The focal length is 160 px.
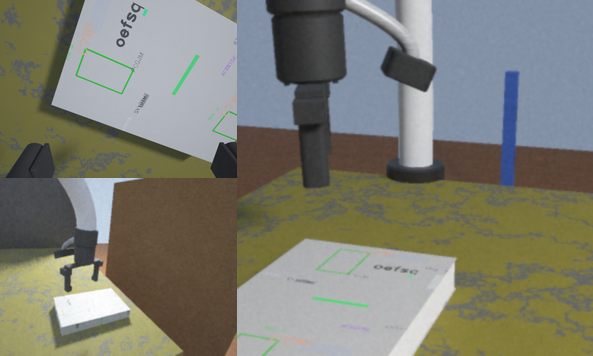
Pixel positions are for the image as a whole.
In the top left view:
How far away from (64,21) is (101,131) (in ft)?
0.511

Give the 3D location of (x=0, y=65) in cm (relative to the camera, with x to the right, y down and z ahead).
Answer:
(-14.7, -2.9, 20.6)

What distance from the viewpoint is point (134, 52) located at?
167mm

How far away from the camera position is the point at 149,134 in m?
0.207

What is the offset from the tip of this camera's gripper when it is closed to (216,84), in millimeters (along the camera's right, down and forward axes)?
(101, -44, 87)

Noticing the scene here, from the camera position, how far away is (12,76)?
211mm

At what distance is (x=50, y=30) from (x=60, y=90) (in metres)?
0.070

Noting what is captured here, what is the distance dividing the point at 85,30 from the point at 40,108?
13.3cm

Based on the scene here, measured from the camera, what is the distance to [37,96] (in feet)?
0.729

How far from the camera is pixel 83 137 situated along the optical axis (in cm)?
24.9

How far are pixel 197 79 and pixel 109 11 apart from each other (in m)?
0.116

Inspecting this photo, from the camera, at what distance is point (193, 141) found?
0.696 feet

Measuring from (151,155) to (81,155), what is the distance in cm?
11.3

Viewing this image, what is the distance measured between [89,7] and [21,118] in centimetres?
18.2

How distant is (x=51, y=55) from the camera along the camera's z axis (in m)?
0.200

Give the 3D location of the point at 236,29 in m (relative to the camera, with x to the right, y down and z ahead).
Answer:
(0.117, -0.058, 0.158)

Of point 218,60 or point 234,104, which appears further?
point 234,104

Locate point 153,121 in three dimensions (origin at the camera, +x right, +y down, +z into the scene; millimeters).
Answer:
(43, 40, 200)

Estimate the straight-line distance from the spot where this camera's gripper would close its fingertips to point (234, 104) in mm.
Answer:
163

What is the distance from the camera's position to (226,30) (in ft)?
0.519

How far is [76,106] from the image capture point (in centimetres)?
19.2
